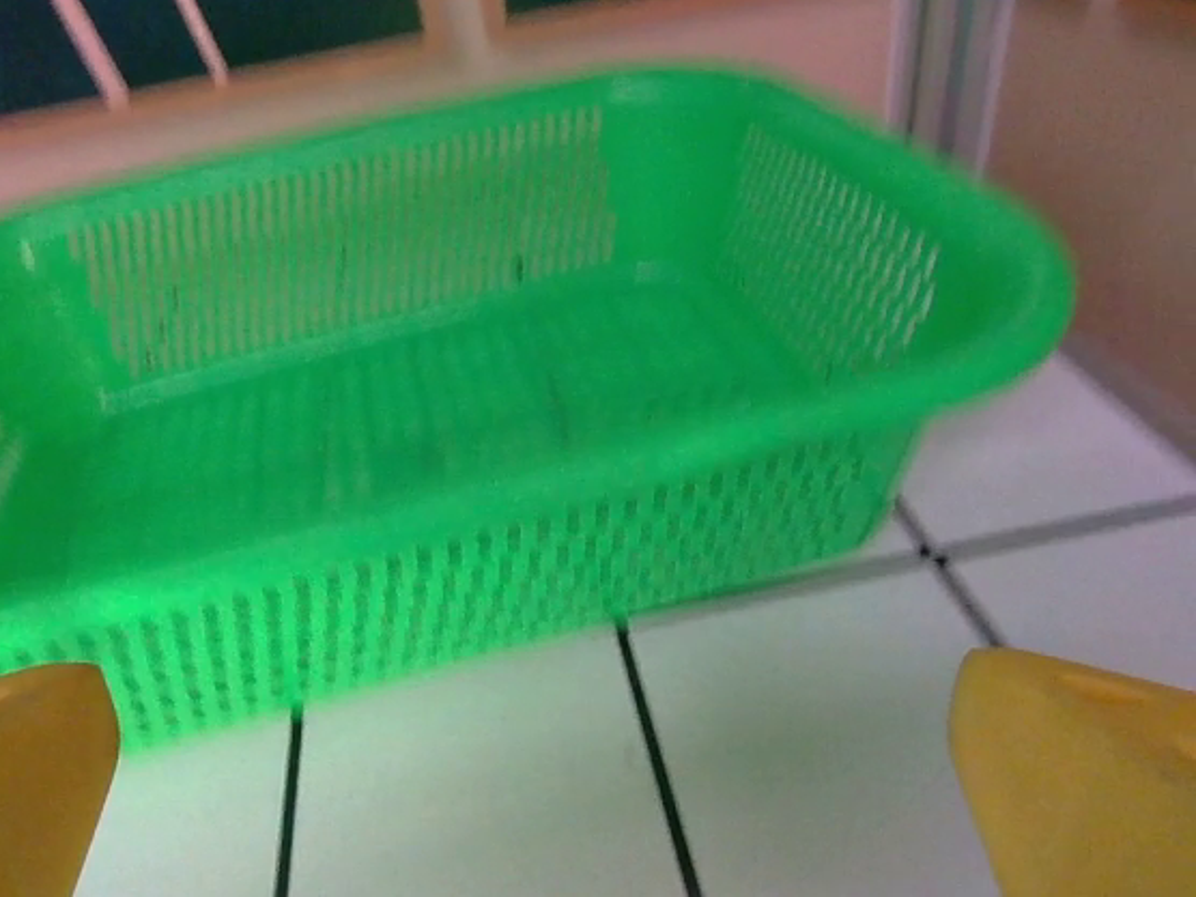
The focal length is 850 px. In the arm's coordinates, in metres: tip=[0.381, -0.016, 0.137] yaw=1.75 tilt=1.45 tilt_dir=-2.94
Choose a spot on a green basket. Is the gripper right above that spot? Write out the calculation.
Green basket: pixel (467, 405)
Where the gripper would land: below the picture
Error right in the picture ≈ -0.039 m
Error up in the picture ≈ 0.234 m
Picture right, in the arm's axes = (cos(yaw), sin(yaw)) = (cos(1.75), sin(1.75)) = (-0.178, 0.984)
Picture up, in the arm's axes = (-sin(yaw), cos(yaw)) = (-0.984, -0.178)
Move = error right · picture right + error up · picture up = -0.039 · (-0.178, 0.984) + 0.234 · (-0.984, -0.178) = (-0.223, -0.080) m
Target = tip + move = (0.381, -0.016) + (-0.223, -0.080) = (0.158, -0.096) m
Distance to move = √((-0.223)² + (-0.080)²) = 0.237 m
Lined up (within 0.02 m)? 0.237 ≥ 0.02, so no
